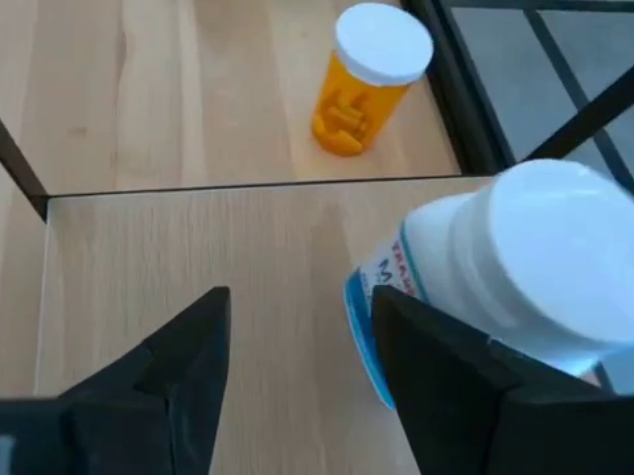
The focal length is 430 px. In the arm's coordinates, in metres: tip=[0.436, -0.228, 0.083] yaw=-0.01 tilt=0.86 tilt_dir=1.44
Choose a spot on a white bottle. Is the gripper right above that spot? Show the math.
White bottle: at (534, 285)
Spot straight below the gripper: (282, 348)
Gap right in the image ≈ 0.033 m
Gap up in the image ≈ -0.006 m (measured parallel to the ground, though from here the point appears above the landing spot)
Image right, in the arm's axes = (cos(yaw), sin(yaw)) = (cos(-0.01), sin(-0.01)) = (1.000, -0.010)
Image up, in the arm's axes = (-sin(yaw), cos(yaw)) = (0.010, 1.000)
Move = gap right × image right + gap up × image up = 0.033 × (1.000, -0.010) + (-0.006) × (0.010, 1.000) = (0.033, -0.006) m
New position = tip + move = (0.436, -0.228) + (0.033, -0.006) = (0.469, -0.234) m
Length of the move = √(0.033² + (-0.006)²) = 0.034 m
Lined up (within 0.02 m)? 0.034 ≥ 0.02, so no
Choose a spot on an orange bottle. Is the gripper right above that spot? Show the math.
Orange bottle: at (367, 79)
Spot straight below the gripper: (282, 348)
Gap right in the image ≈ 0.037 m
Gap up in the image ≈ 0.115 m
Image right, in the arm's axes = (cos(yaw), sin(yaw)) = (cos(-0.01), sin(-0.01)) = (1.000, -0.010)
Image up, in the arm's axes = (-sin(yaw), cos(yaw)) = (0.010, 1.000)
Move = gap right × image right + gap up × image up = 0.037 × (1.000, -0.010) + 0.115 × (0.010, 1.000) = (0.038, 0.115) m
New position = tip + move = (0.436, -0.228) + (0.038, 0.115) = (0.474, -0.113) m
Length of the move = √(0.038² + 0.115²) = 0.121 m
Lined up (within 0.02 m)? 0.121 ≥ 0.02, so no
